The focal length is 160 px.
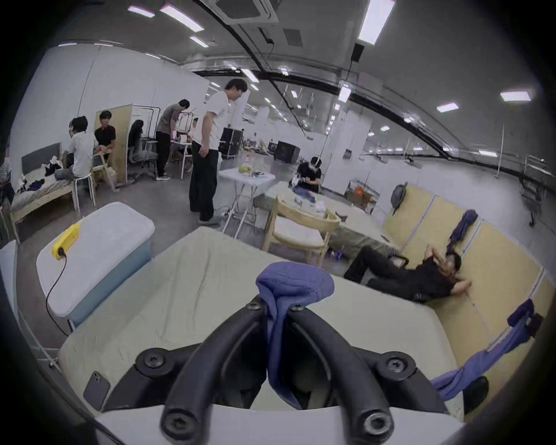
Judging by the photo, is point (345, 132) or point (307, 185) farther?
point (345, 132)

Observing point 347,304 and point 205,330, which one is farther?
point 347,304

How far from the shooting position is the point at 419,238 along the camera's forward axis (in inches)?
70.23

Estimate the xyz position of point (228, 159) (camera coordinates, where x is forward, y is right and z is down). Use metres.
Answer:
(6.226, -2.045, -2.625)

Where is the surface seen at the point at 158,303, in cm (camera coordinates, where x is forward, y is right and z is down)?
(47.9, -46.3, 31.0)

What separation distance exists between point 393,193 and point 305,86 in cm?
489.3

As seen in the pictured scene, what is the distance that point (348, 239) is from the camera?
186.0 centimetres

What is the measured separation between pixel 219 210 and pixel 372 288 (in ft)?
6.898

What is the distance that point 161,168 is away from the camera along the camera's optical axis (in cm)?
277.9

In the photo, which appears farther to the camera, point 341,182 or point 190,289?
point 341,182

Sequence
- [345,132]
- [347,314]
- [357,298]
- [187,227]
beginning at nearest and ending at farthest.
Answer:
[347,314], [357,298], [187,227], [345,132]

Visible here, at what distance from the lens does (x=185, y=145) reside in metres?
2.697

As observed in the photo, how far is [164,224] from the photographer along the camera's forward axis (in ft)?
5.471

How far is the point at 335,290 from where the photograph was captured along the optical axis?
866 mm

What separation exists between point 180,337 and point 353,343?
71.5 cm

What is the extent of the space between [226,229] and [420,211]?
283.8cm

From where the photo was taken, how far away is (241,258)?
0.887 m

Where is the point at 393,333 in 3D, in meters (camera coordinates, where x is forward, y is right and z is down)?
(0.639, 0.653, 0.620)

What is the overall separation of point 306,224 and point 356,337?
780 millimetres

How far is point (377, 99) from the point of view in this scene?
13.865 ft

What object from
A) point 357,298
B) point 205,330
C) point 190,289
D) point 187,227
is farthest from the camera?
point 187,227

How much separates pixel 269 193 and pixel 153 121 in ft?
12.057

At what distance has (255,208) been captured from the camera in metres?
2.106
